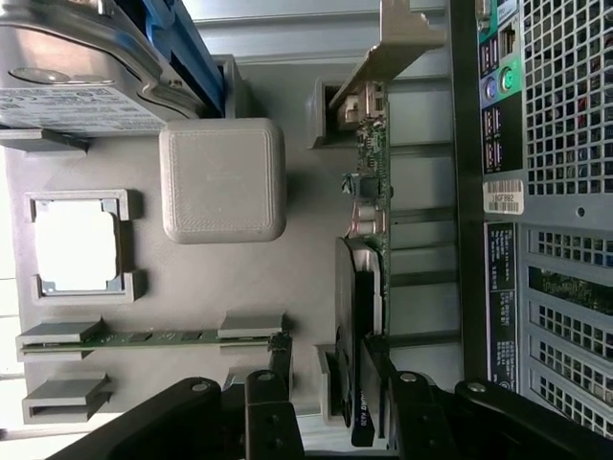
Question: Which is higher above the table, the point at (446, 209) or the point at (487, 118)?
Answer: the point at (487, 118)

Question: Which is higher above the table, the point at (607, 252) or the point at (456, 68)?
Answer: the point at (607, 252)

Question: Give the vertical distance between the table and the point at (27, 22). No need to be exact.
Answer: 14 cm

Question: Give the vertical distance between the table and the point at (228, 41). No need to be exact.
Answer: 0 cm

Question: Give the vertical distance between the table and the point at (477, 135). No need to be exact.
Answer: 2 cm

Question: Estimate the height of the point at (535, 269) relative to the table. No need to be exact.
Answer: 3 cm

